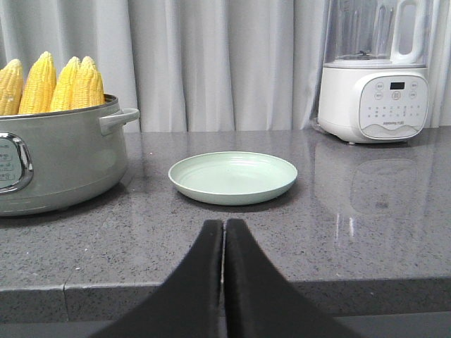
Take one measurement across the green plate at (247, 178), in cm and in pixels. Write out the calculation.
Actual size ≈ 18.7 cm
Edges: (170, 178), (295, 178)
Apparent size = 295 - 170 = 125 px
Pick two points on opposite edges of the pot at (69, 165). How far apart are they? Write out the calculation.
Actual size ≈ 11.9 cm
Edges: (59, 112), (77, 202)
Apparent size = √((77 - 59)² + (202 - 112)²) = 92 px
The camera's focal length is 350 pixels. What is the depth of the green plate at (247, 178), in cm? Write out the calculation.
Depth = focal length × actual size / apparent size = 350 × 18.7 / 125 = 52.4 cm
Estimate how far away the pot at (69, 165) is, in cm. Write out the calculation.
Depth = focal length × actual size / apparent size = 350 × 11.9 / 92 = 45.3 cm
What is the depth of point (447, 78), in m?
0.92
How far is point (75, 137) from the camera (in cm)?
44.0
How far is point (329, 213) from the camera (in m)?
0.46
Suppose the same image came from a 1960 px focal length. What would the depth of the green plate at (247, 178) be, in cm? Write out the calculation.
Depth = focal length × actual size / apparent size = 1960 × 18.7 / 125 = 293.2 cm
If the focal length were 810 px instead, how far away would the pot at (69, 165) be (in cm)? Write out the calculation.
Depth = focal length × actual size / apparent size = 810 × 11.9 / 92 = 104.8 cm
